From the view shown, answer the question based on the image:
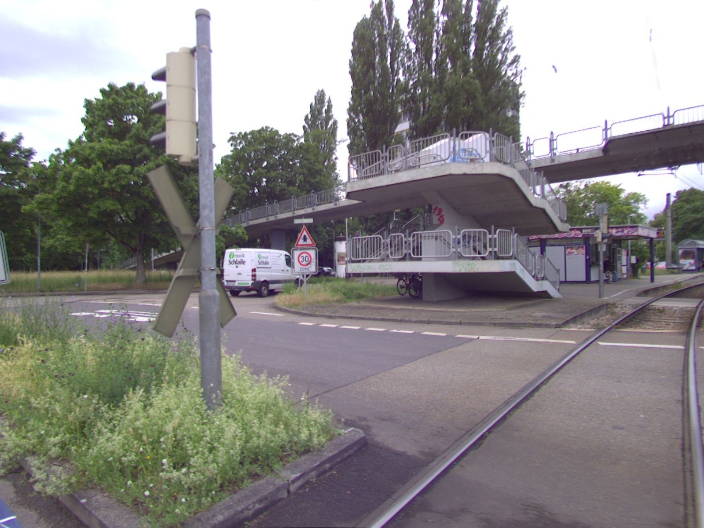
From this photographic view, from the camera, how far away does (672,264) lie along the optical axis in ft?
147

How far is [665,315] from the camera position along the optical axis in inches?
565

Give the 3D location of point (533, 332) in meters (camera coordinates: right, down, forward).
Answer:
(3.93, 1.44, 9.85)

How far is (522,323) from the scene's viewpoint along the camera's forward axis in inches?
418

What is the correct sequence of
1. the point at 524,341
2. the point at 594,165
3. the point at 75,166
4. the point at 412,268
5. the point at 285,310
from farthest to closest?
the point at 75,166
the point at 594,165
the point at 285,310
the point at 412,268
the point at 524,341

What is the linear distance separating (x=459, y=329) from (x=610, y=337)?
2.94 meters

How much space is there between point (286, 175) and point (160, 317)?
29.7 m

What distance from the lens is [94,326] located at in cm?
1134

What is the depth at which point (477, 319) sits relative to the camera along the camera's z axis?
1148cm

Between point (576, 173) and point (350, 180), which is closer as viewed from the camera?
point (350, 180)

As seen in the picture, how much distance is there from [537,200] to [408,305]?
5585 millimetres

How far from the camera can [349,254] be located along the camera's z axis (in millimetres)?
16914

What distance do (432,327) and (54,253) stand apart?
203 ft

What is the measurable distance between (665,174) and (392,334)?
53.9 ft

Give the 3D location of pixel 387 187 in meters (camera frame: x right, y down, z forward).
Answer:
(1.17, -2.49, 14.91)

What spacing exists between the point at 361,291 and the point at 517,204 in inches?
287

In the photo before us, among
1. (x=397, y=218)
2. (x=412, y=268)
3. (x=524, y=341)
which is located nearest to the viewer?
(x=524, y=341)

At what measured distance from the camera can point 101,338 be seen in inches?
379

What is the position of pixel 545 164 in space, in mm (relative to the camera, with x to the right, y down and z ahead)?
(8407, -4199, 19804)

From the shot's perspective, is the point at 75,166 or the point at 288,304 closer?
the point at 288,304

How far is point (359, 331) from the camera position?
10.2 metres

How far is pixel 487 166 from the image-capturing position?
13279 millimetres

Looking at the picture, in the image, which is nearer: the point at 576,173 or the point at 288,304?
the point at 288,304
